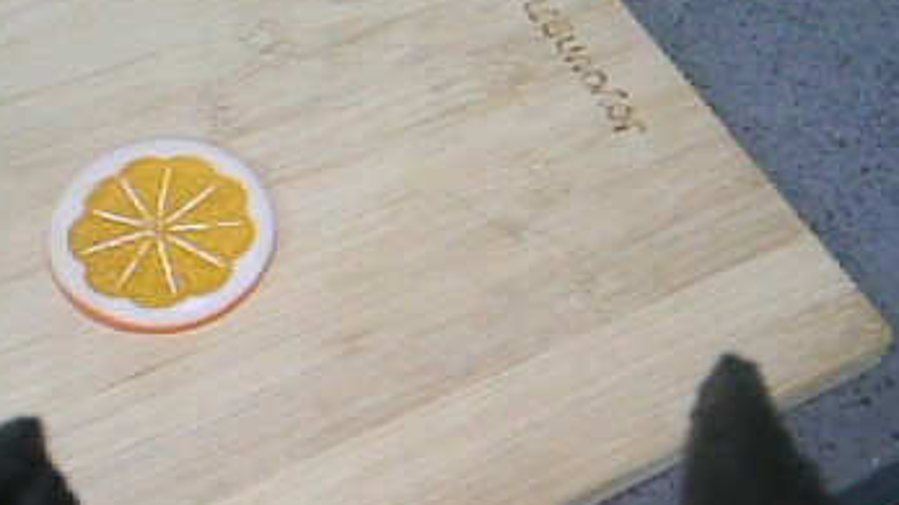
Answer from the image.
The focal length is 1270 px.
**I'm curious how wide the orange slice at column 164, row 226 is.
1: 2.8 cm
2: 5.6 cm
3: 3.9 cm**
2

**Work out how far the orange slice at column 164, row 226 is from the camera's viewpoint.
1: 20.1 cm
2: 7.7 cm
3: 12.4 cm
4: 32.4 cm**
4

